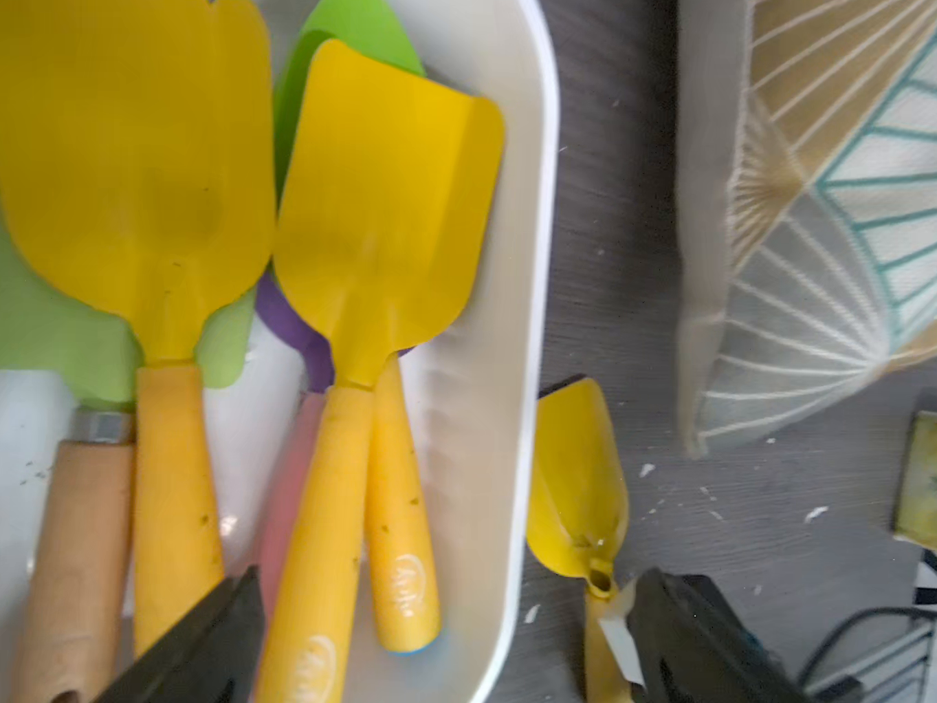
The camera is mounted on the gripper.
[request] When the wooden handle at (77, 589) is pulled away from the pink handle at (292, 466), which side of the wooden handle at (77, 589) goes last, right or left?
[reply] right
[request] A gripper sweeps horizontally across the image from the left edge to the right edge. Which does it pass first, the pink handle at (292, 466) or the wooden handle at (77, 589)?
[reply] the wooden handle
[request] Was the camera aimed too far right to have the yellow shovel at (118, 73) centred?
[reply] yes
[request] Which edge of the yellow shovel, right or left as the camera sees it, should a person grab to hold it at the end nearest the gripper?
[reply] right
